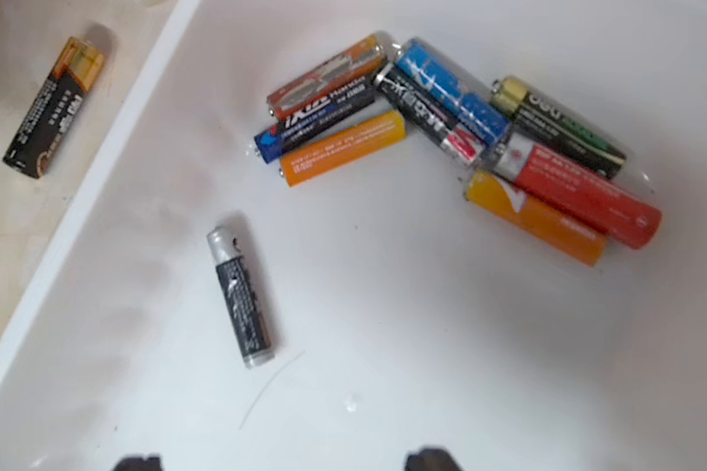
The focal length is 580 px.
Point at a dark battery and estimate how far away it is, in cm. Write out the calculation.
Pixel: (53, 112)
Endpoints: (19, 171), (90, 45)
Apparent size = sqrt((90 - 19)**2 + (171 - 45)**2) = 145 px
True size ~ 4.9 cm
Distance = focal length * true size / apparent size = 580 * 4.9 / 145 = 19.6 cm
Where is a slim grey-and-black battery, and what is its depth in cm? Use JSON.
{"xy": [227, 253], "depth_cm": 19.9}
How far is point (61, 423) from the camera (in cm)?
17.3
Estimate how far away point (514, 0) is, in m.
0.17
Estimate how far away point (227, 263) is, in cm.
19.6
